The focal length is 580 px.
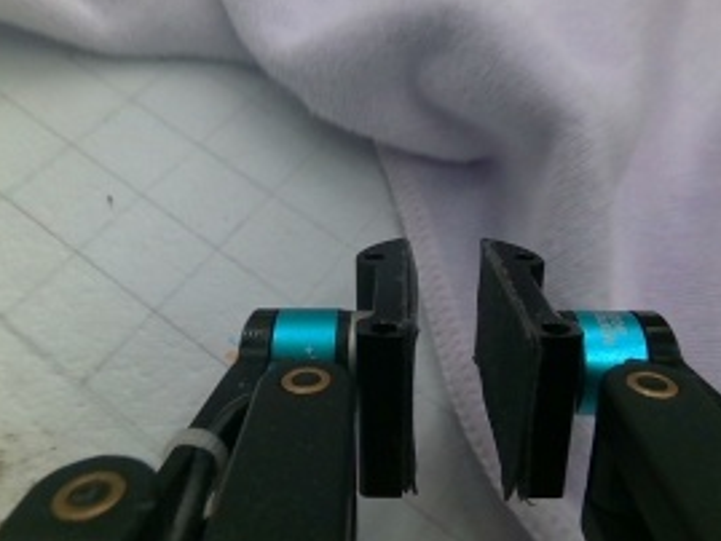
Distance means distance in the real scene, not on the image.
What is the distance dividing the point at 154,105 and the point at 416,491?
11.5 centimetres

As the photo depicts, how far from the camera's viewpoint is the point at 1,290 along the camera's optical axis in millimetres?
126

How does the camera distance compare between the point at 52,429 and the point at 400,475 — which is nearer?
the point at 400,475

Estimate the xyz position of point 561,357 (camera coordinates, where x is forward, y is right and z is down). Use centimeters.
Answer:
(7.3, 2.6, 1.1)

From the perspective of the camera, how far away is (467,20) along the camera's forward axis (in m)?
0.11

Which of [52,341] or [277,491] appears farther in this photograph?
[52,341]

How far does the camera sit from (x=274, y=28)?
0.14 meters

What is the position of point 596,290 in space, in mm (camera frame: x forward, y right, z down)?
(113, 47, 4)

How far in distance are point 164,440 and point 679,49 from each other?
18.7 centimetres

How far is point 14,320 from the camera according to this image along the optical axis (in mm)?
123

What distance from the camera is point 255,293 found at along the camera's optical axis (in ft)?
0.43

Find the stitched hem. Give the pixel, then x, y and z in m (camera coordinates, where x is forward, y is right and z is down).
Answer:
(430, 226), at (0.136, 0.016, -0.010)

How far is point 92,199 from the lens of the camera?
138 millimetres

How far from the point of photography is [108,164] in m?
0.14

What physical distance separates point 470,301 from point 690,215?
7.4 cm

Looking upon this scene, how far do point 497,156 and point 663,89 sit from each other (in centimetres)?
7.5

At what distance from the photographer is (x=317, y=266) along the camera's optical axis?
0.445 ft
